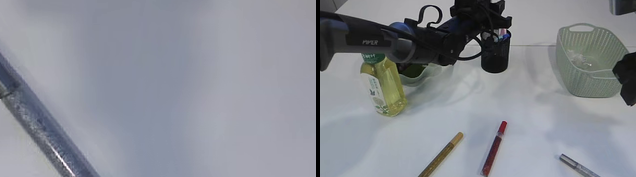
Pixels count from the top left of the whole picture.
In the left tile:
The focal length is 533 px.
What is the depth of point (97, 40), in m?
0.309
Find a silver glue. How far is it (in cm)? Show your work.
Location: (46, 135)
Endpoints: (34, 140), (56, 122)
Apparent span = sqrt((56 - 34)^2 + (140 - 122)^2) = 28 px
Physical span: about 1.6 cm
Depth = focal length * physical span / apparent span = 533 * 1.6 / 28 = 30.5 cm
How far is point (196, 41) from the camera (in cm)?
31.7
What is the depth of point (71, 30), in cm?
30.7
